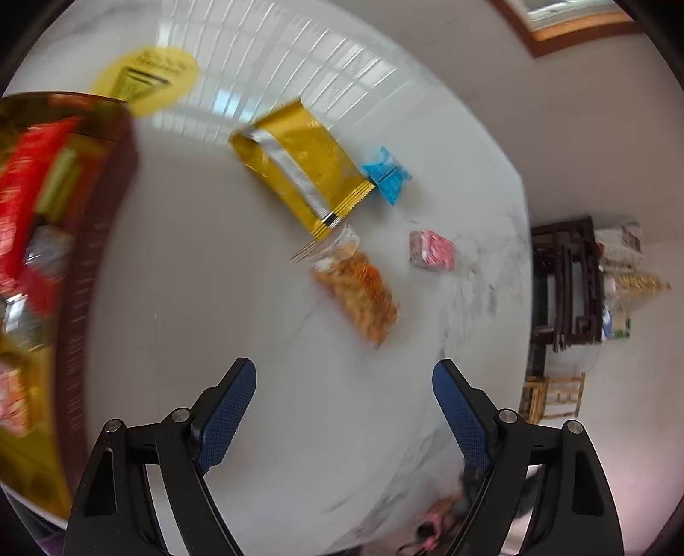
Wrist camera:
Is the width of the pink packet above 5 centimetres?

no

Can you tell how far the small blue sachet is from the camera? A rough figure will do. Say it as you would aloud.

twenty-one centimetres

How much distance separates the camera from the silver strip? A rough figure will do. Say it as you would aloud.

sixteen centimetres

Along the viewing direction, how far away is the pink packet? A rough figure will do. Say it as you would aloud.

twenty-three centimetres

